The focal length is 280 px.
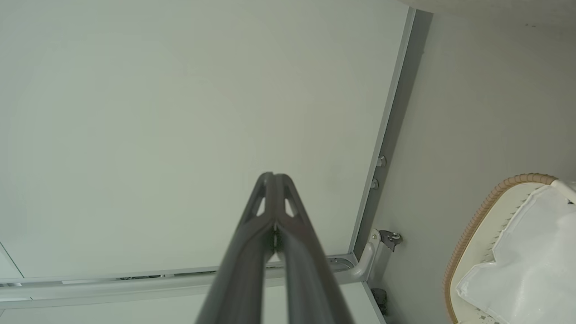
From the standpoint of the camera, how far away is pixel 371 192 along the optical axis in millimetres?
1005

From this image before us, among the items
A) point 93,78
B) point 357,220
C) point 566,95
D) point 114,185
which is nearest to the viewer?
point 566,95

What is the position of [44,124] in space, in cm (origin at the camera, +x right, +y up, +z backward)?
(-57.6, 8.8, -59.1)

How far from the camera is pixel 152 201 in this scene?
0.763 meters

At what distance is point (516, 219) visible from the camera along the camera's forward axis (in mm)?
395

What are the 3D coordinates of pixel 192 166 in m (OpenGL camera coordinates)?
(-0.262, -0.013, -0.734)

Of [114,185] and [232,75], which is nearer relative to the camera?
[232,75]

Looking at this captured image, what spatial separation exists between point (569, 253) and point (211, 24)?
711 mm

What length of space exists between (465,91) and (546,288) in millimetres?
381

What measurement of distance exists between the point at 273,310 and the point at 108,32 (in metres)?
0.827

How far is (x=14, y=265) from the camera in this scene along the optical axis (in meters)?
0.778

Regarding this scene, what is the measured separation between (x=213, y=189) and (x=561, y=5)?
74.6 cm

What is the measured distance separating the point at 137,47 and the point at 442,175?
748 mm

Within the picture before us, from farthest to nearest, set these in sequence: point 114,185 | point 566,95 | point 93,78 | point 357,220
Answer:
1. point 357,220
2. point 114,185
3. point 93,78
4. point 566,95

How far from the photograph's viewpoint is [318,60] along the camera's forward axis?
659 mm

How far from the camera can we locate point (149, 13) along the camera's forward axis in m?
0.537

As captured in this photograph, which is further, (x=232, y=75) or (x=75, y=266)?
(x=75, y=266)

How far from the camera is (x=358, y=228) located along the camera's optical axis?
0.987 meters

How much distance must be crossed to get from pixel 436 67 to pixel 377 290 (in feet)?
2.342

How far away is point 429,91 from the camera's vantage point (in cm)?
69.8

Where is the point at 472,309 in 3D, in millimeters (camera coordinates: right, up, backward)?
(293, -235, -453)

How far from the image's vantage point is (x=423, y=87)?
72.2cm

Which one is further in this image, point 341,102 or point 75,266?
point 75,266
